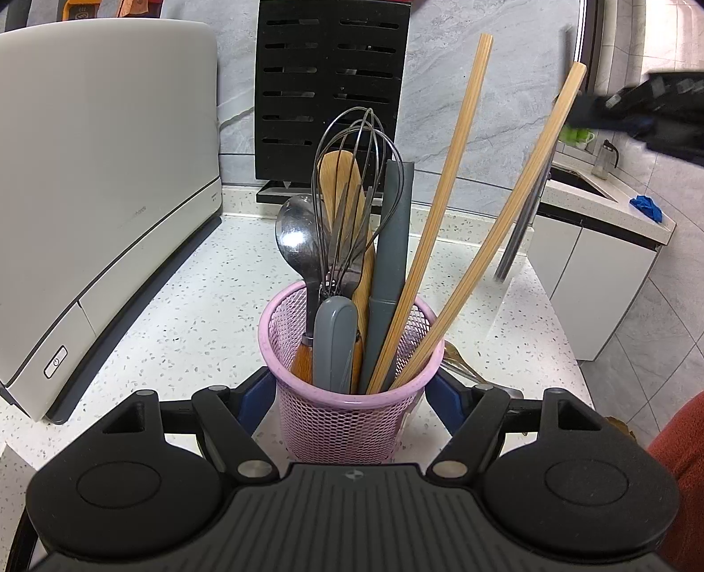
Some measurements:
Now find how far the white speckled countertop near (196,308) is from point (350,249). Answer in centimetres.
Straight line: 20.9 centimetres.

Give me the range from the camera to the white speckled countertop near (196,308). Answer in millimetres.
Depth: 294 millimetres.

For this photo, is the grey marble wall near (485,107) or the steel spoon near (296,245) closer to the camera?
The steel spoon is closer.

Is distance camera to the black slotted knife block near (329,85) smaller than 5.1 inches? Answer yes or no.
no

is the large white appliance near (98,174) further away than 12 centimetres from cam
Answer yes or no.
yes

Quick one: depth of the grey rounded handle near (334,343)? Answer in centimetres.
Somewhere near 13.3 centimetres.

